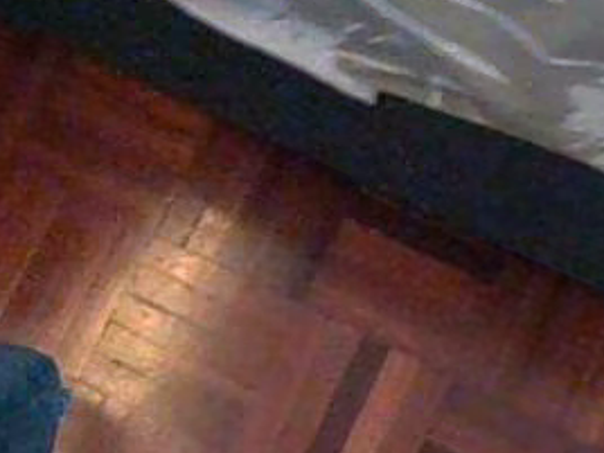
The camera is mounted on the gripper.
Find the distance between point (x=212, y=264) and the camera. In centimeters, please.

69.9 centimeters

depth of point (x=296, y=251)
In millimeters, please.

704 millimeters

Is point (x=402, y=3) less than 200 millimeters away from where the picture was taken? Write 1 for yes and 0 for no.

0

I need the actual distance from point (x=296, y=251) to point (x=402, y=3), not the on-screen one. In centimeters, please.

30.1 centimeters

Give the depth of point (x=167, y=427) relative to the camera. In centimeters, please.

67.4 centimeters

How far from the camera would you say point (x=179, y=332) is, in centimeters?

68.9 centimeters

